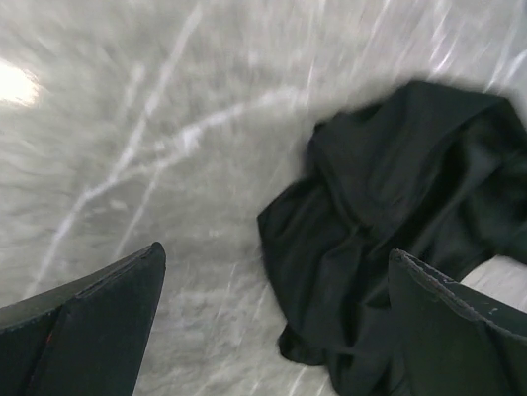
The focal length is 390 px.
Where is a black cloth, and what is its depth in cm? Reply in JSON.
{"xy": [433, 172], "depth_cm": 29.0}
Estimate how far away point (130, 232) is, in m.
0.218
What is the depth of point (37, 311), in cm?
8.3
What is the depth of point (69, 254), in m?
0.203
